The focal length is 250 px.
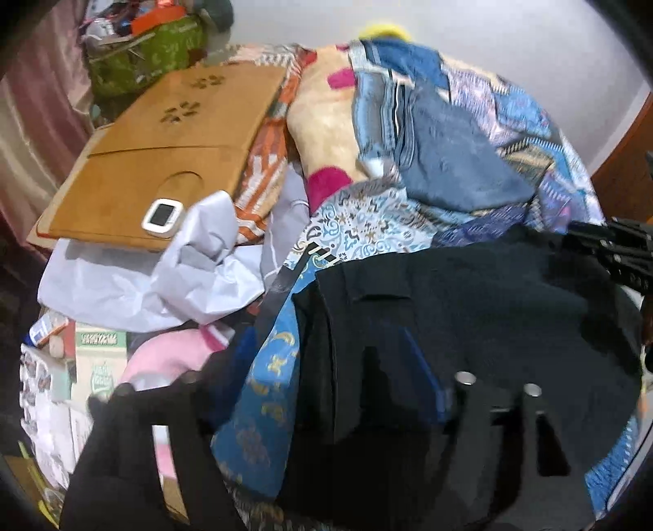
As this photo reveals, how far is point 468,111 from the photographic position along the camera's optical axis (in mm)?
429

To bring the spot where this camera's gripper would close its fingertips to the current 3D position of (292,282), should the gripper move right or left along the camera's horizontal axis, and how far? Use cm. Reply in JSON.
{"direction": "left", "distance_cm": 2.9}

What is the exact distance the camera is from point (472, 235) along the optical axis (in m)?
0.244

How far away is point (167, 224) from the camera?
22.4 cm

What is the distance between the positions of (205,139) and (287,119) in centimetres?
14.1

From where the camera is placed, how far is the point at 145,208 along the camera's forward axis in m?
0.241

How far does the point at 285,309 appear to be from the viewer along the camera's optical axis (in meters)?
0.198

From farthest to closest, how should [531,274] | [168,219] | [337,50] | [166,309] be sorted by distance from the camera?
[337,50]
[166,309]
[168,219]
[531,274]

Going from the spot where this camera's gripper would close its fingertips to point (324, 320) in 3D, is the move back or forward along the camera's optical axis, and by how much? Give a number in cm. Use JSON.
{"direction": "forward", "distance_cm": 3.3}

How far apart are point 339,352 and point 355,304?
1.40 inches

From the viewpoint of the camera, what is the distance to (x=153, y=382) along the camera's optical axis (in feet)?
0.522

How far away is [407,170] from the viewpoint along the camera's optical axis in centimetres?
29.3

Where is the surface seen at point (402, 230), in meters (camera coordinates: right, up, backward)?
(0.077, 0.035, -0.251)

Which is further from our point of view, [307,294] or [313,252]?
[313,252]

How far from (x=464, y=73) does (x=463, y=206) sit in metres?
0.517

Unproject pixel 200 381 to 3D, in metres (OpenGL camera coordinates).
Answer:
(-0.042, -0.039, -0.069)

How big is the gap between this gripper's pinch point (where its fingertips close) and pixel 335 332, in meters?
0.027

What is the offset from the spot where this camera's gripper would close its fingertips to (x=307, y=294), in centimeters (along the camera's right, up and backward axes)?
(-1.5, 1.1, -6.4)

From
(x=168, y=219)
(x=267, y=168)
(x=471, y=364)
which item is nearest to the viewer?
(x=471, y=364)

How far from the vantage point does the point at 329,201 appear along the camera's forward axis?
0.759 feet

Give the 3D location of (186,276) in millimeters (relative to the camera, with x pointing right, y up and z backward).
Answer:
(-127, -11, -202)

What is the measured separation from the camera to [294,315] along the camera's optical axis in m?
0.196

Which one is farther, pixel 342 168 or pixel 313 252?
pixel 342 168

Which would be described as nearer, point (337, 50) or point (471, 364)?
point (471, 364)

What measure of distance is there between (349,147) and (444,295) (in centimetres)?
20.8

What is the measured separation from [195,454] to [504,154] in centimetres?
57.5

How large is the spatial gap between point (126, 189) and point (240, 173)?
0.167 m
